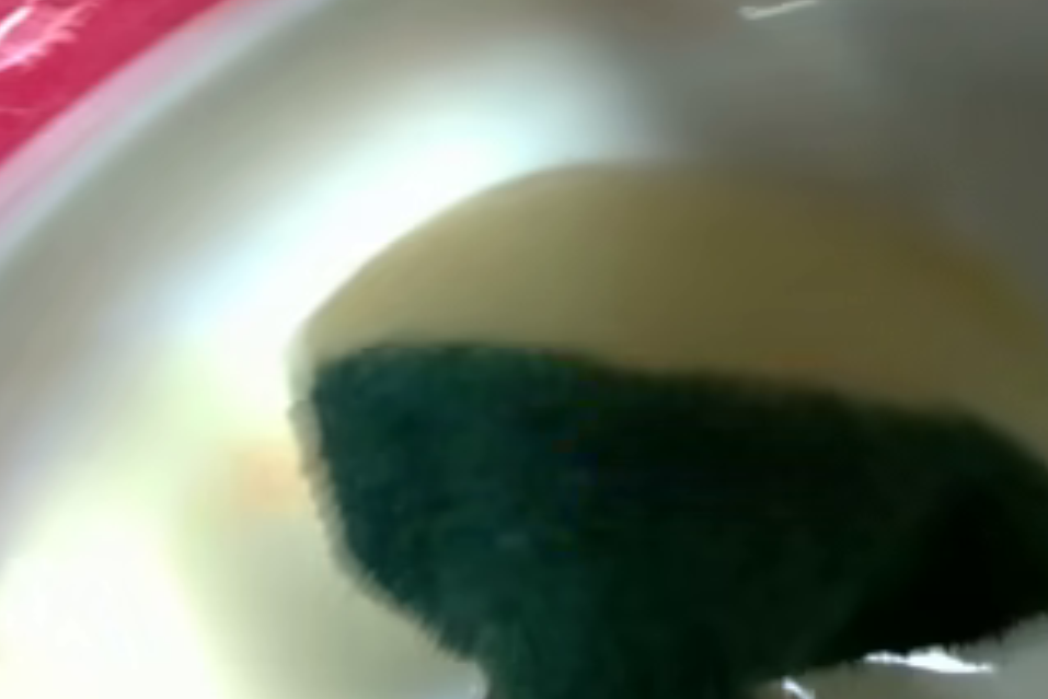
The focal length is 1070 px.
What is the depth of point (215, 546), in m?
0.09
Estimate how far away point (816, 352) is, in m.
0.09
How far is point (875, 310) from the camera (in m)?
0.09
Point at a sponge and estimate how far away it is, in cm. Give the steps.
Location: (701, 428)
Edges: (403, 609), (997, 271)
Apparent size = √((997 − 403)² + (609 − 271)²) = 683 px
Actual size ≈ 5.9 cm
Depth = focal length × actual size ÷ apparent size = 1070 × 5.9 ÷ 683 = 9.2 cm
